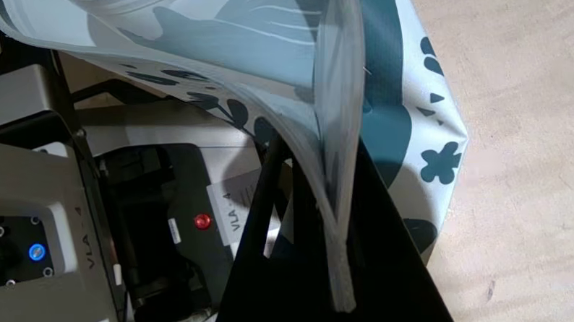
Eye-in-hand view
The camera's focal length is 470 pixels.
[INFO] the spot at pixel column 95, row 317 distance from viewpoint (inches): 16.0
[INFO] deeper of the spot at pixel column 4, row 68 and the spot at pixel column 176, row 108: spot at pixel column 176, row 108
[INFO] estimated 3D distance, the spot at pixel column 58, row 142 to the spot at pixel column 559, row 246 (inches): 16.7
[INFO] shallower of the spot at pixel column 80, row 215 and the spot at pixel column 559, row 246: spot at pixel column 559, row 246
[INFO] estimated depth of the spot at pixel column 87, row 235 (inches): 17.2
